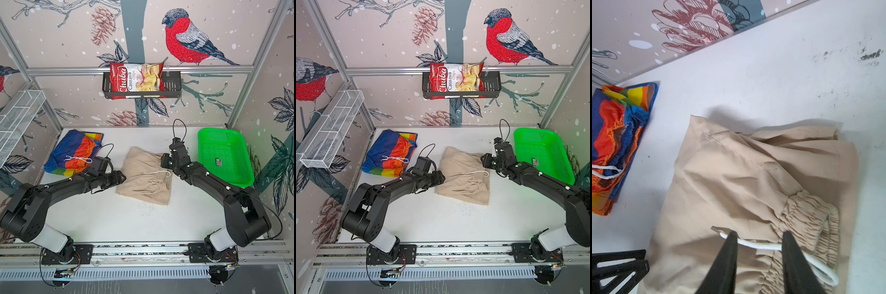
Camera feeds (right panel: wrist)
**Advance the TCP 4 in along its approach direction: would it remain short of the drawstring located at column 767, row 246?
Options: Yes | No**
No

